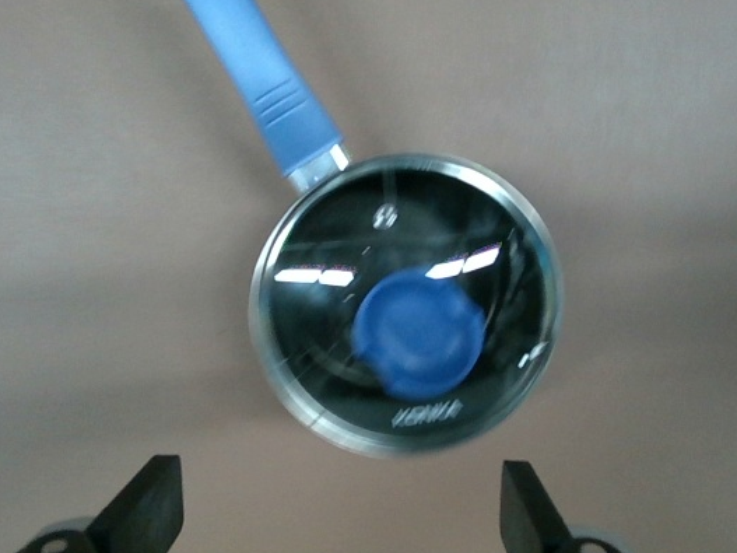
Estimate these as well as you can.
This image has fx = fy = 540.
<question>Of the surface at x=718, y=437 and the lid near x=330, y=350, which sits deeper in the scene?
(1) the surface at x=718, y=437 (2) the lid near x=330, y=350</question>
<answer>1</answer>
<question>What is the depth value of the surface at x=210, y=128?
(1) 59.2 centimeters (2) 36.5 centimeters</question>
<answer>2</answer>
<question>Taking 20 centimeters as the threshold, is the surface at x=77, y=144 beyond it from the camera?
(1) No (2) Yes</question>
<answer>2</answer>
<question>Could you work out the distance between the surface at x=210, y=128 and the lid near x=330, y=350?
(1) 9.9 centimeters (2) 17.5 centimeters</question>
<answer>2</answer>
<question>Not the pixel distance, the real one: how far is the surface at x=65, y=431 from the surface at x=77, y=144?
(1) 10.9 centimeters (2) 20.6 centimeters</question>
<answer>2</answer>
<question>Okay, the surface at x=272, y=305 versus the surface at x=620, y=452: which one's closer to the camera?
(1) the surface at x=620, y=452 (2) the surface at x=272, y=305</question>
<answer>2</answer>
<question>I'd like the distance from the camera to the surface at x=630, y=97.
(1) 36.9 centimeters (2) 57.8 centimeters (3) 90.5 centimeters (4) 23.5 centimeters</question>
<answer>1</answer>
